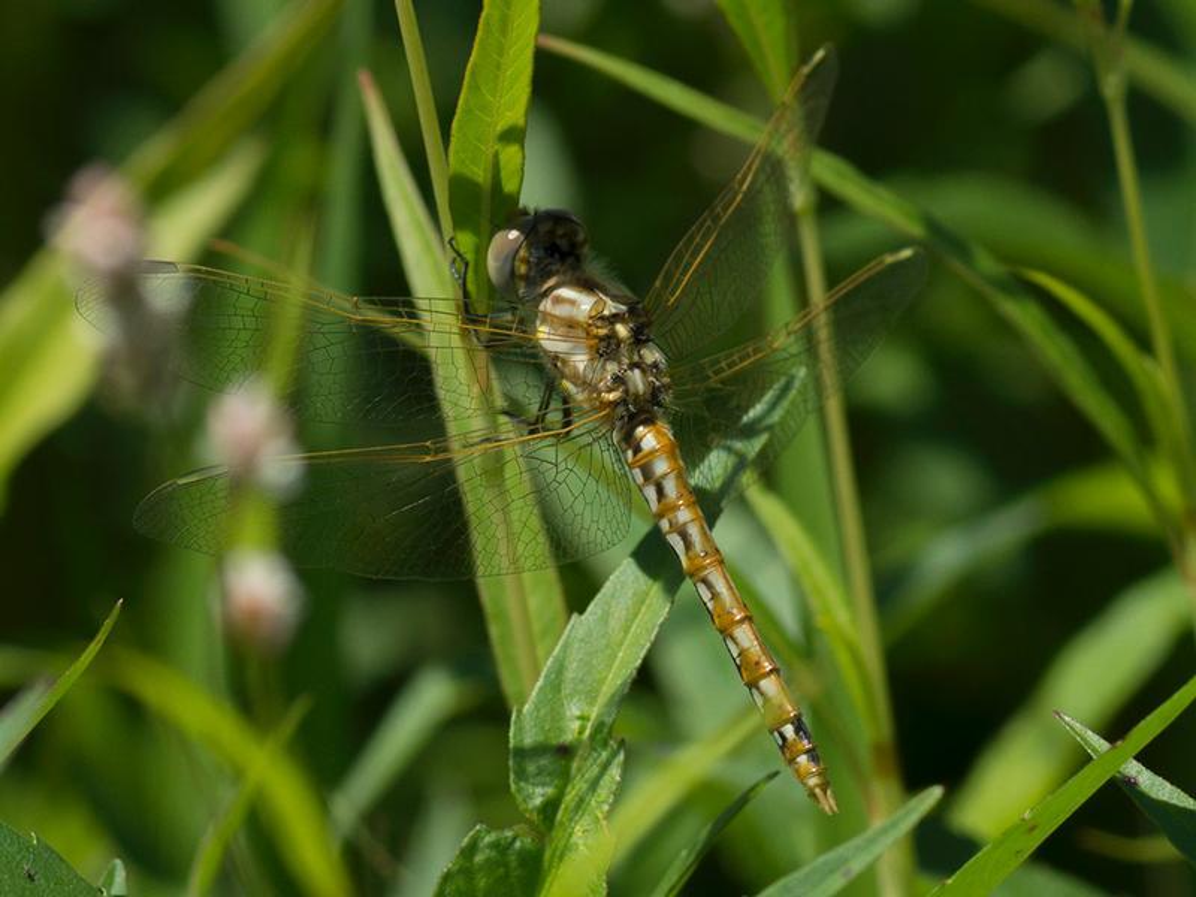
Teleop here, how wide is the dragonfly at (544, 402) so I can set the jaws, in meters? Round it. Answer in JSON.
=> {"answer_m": 0.05}
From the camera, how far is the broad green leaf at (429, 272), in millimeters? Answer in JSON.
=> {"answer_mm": 131}
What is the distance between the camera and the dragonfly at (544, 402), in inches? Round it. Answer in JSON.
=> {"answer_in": 6}
